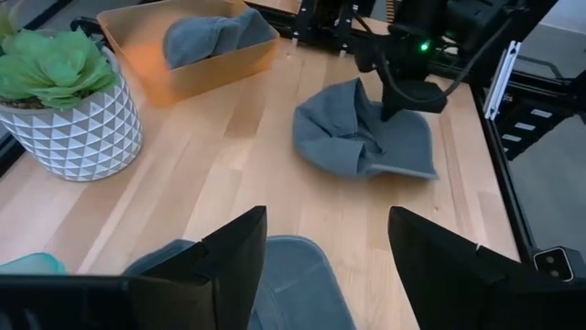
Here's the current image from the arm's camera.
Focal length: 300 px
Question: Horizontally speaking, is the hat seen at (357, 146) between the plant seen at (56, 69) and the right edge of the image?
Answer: Yes.

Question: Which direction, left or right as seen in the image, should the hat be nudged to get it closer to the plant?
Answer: Left.

